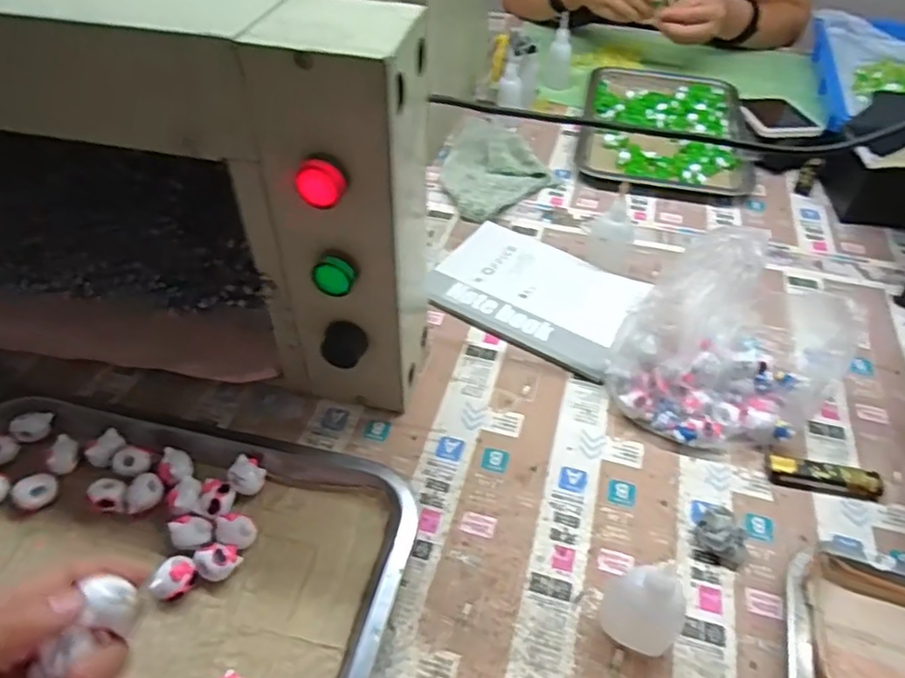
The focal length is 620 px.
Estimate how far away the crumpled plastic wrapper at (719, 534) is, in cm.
42.5
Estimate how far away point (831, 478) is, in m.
0.454
